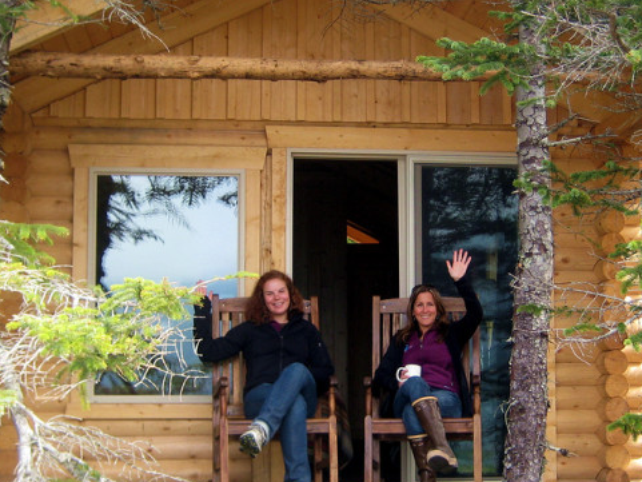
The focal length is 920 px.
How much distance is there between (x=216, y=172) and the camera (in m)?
5.22

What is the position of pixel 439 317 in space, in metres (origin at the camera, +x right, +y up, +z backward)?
(0.61, -0.39, -4.67)

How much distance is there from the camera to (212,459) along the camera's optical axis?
4.86 meters

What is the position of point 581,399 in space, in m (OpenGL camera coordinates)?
(1.50, -0.91, -5.19)

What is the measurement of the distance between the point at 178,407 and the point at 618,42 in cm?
298

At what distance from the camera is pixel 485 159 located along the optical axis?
17.4 feet

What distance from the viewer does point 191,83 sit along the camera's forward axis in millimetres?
5248

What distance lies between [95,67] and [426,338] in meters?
2.06

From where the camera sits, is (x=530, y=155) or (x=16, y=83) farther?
(x=16, y=83)

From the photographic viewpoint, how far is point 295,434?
4162mm

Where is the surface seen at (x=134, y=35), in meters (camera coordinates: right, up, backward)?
(-1.05, 1.15, -5.22)

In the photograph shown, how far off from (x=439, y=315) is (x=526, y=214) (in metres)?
1.08

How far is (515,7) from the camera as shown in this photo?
383 centimetres

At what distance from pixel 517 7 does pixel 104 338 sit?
2391 millimetres

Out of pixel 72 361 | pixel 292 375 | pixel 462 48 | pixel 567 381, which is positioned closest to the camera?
pixel 72 361

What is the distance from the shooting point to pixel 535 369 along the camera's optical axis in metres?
3.63

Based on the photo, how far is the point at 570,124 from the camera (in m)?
5.39

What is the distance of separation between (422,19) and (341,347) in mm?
3423

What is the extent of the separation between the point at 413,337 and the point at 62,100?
2352 millimetres

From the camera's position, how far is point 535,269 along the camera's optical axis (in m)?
3.68

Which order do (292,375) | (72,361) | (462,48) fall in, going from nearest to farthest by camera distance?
(72,361), (462,48), (292,375)

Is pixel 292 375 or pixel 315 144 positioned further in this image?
pixel 315 144

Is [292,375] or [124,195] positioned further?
[124,195]
